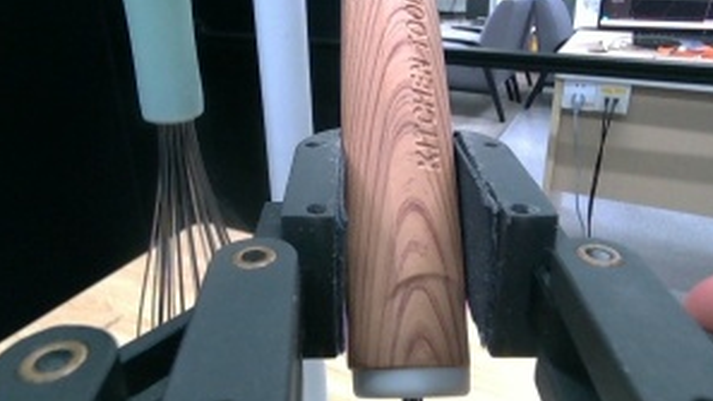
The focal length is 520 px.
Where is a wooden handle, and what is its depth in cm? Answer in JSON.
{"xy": [406, 279], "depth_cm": 8.7}
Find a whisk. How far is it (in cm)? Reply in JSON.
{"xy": [166, 20], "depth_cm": 17.1}
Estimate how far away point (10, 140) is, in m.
1.102
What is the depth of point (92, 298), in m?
0.567
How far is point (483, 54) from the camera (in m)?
1.126
